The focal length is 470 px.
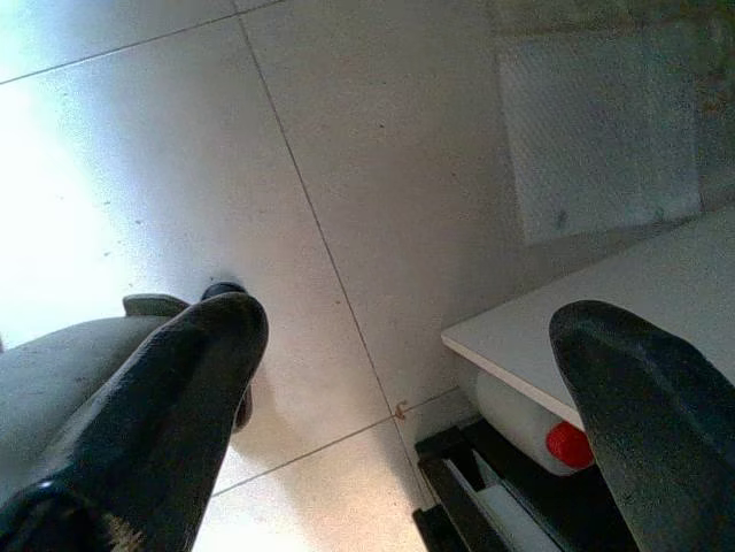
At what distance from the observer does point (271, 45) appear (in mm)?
569

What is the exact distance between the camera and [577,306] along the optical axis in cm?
9.5

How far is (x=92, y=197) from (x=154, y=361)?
1.932 ft

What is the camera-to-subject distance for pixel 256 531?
64.0 cm

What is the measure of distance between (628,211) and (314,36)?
0.50m

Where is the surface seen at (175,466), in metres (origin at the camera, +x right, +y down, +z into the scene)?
(-0.026, 0.027, 0.063)

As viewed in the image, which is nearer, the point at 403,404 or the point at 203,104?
the point at 203,104

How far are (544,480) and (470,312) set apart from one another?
0.24 m

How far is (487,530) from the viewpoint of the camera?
17.95 inches

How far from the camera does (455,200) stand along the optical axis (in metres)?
0.64

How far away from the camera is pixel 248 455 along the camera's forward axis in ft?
2.06

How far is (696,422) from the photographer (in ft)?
0.20

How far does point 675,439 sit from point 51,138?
2.169 feet

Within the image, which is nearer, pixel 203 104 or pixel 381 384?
pixel 203 104

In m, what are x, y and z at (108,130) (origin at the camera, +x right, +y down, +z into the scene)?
(-0.311, -0.168, 0.554)

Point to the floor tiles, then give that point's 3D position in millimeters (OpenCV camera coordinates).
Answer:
(379,139), at (15, -171, 609)

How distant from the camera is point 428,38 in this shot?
597mm
